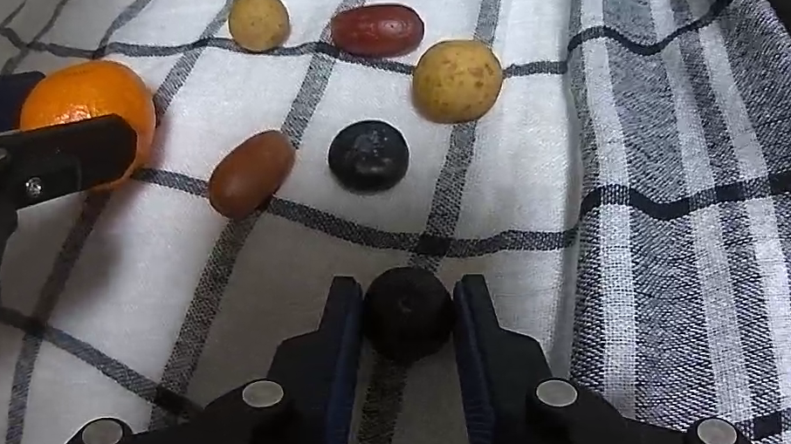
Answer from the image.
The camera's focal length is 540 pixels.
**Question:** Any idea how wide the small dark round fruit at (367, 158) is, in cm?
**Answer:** Approx. 2.3 cm.

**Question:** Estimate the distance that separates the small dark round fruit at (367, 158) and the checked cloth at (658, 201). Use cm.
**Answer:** Approx. 8.2 cm.

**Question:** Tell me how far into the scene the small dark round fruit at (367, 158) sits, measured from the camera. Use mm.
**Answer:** Approx. 150 mm.

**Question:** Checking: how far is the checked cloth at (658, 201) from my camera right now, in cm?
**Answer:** Approx. 13.5 cm.

